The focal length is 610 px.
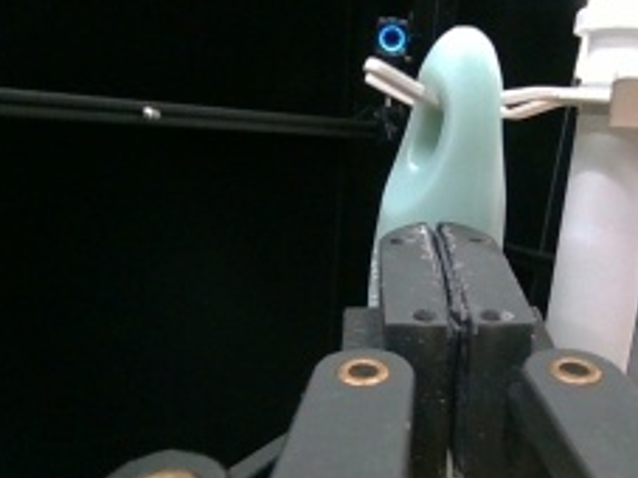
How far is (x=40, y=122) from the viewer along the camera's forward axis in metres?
1.062

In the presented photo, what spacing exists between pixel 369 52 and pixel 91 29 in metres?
0.551

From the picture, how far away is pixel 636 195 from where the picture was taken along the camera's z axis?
4.63 inches

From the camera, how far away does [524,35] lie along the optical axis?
1243 mm

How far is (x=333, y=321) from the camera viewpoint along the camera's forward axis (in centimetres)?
142.4

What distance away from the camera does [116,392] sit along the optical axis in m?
1.219

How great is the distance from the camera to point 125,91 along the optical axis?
108.9 centimetres

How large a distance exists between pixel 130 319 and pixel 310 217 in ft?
1.355

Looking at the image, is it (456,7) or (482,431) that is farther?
(456,7)

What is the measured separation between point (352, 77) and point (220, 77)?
293mm

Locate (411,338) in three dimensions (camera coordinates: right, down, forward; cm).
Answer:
(1.3, 1.4, 8.4)

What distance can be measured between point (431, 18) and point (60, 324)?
953mm

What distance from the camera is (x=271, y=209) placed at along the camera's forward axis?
1.289 metres

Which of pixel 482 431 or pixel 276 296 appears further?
pixel 276 296

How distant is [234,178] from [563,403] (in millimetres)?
1194

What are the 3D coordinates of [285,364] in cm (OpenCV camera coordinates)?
(-7.1, 28.1, 138.2)

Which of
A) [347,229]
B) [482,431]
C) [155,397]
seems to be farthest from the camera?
[347,229]

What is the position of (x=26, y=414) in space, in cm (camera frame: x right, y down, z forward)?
(-51.9, 31.7, 115.7)

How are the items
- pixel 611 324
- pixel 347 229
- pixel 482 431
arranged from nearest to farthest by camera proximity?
pixel 482 431, pixel 611 324, pixel 347 229

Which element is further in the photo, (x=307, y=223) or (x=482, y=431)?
(x=307, y=223)

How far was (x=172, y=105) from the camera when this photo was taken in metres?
1.083

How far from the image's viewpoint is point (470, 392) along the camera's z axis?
0.083 m

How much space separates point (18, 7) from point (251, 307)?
66.6cm
